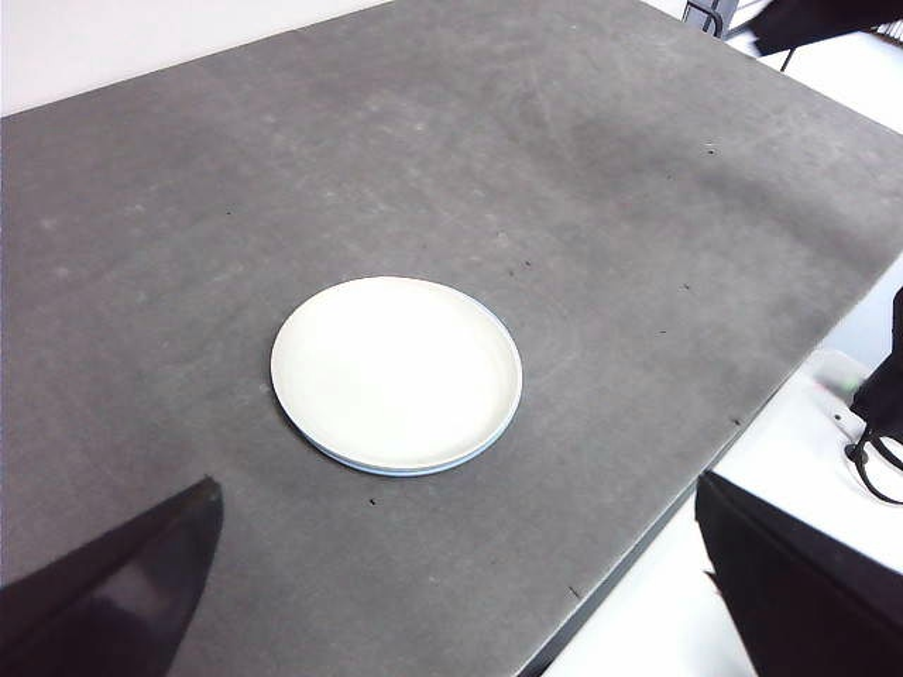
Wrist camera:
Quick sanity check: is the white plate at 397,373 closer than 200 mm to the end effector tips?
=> Nope.
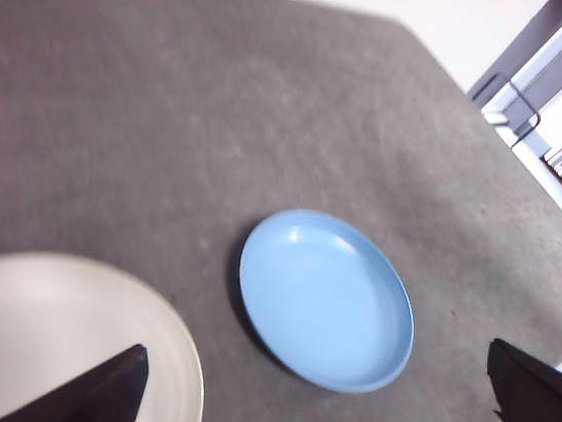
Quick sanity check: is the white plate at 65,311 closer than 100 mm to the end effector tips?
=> Nope.
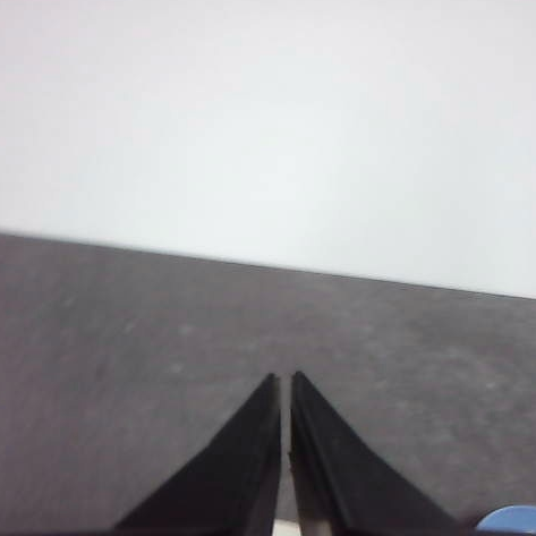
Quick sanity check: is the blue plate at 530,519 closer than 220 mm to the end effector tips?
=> Nope.
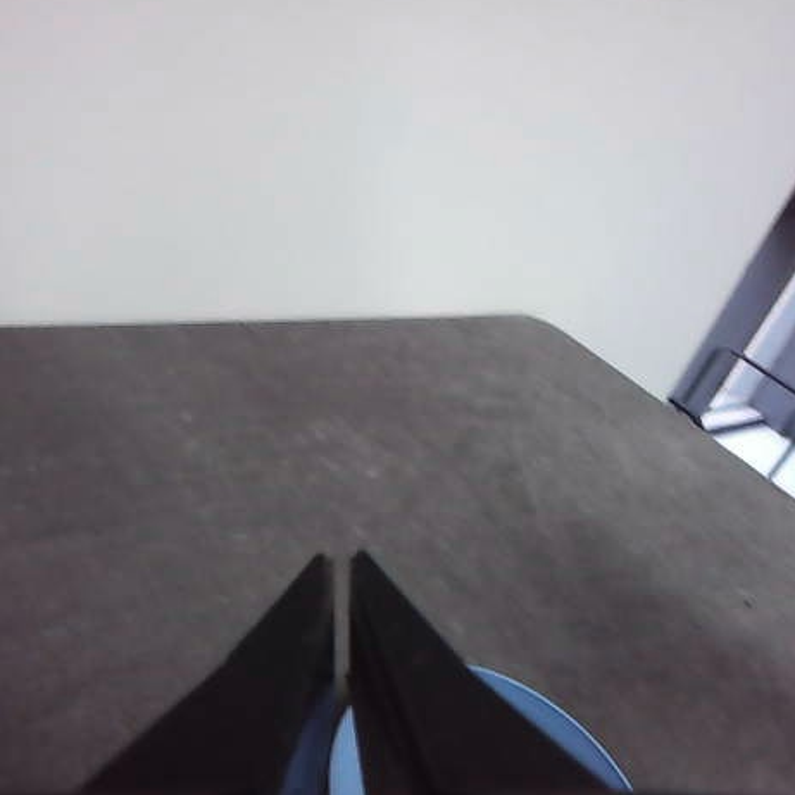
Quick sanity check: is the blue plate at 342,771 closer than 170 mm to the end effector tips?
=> Nope.
